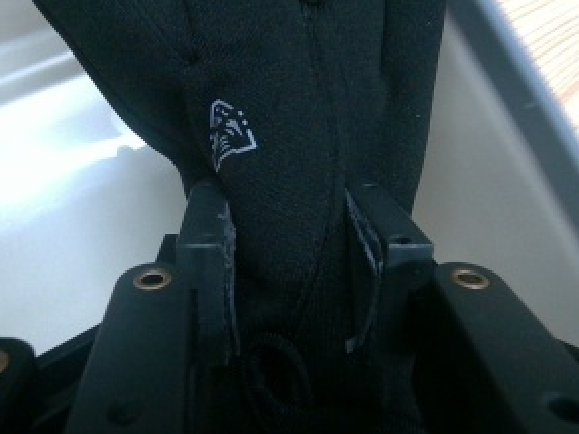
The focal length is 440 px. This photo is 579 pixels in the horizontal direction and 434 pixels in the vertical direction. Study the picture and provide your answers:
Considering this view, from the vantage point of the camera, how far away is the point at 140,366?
0.055 m

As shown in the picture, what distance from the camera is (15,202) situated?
0.161 m

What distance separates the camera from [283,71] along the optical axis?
0.093m

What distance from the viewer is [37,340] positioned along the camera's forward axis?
15.4 centimetres

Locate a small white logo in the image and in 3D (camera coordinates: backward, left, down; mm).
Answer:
[230, 132], at (-93, 13, -18)

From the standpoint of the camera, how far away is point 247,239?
9.3 centimetres

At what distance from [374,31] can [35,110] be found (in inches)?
5.55

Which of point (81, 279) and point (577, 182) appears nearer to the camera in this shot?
point (577, 182)

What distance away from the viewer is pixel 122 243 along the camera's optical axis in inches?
6.63

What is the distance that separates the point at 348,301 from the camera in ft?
0.313

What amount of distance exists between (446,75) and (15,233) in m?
0.163

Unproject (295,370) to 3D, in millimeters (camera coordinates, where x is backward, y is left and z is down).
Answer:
(-91, -1, 32)

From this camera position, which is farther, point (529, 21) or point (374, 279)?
point (529, 21)

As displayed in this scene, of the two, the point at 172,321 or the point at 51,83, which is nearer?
the point at 172,321

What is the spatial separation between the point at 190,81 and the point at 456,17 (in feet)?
0.264

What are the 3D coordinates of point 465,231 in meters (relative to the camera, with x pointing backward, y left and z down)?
(-0.205, -0.079, 0.006)

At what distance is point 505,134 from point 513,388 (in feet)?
0.307

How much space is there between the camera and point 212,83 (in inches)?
3.70
